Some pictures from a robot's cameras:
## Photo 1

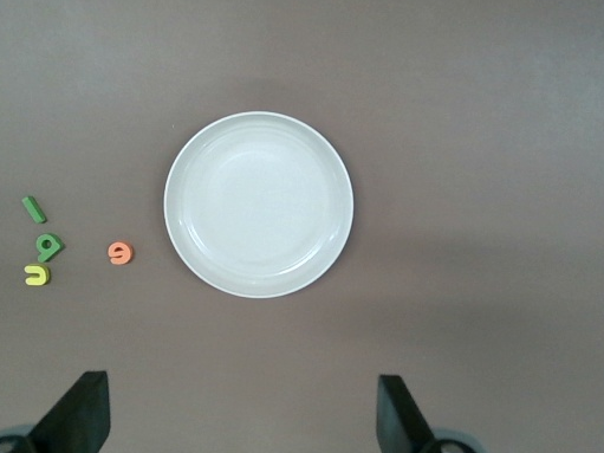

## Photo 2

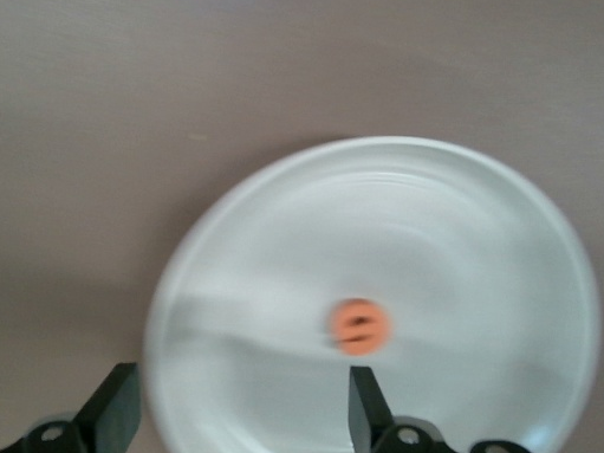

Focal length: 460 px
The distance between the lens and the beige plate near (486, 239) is 21.4 cm.
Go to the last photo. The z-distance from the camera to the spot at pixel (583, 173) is 22.2 cm.
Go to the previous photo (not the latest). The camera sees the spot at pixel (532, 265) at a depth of 52.6 cm.
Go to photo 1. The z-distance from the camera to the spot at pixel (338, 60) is 47.5 cm.
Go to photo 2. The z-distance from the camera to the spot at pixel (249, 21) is 19.3 cm.
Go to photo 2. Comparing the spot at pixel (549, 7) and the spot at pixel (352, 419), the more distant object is the spot at pixel (549, 7).
